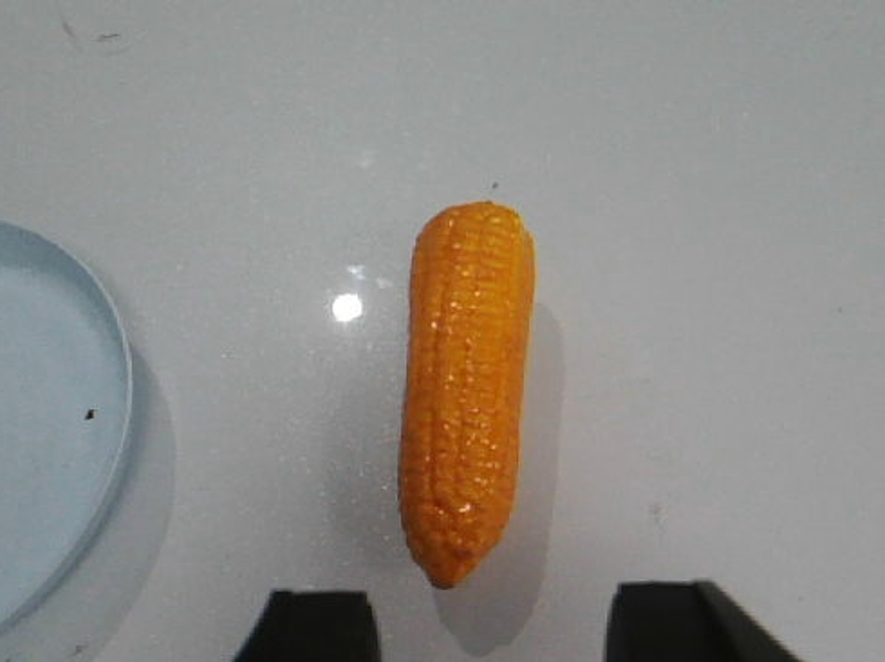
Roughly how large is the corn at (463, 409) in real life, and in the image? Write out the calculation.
Actual span ≈ 13.2 cm
Opposite edges: (453, 584), (477, 202)
Span in the image = √((477 - 453)² + (584 - 202)²) = 383 px
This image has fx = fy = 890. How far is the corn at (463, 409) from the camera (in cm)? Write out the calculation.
Distance from the camera = focal length · actual span / span in the image = 890 · 13.2 / 383 = 30.7 cm
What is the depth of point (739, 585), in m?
0.298
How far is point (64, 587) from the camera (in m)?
0.311
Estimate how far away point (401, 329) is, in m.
0.344
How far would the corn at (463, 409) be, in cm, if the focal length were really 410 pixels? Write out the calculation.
Distance from the camera = focal length · actual span / span in the image = 410 · 13.2 / 383 = 14.1 cm
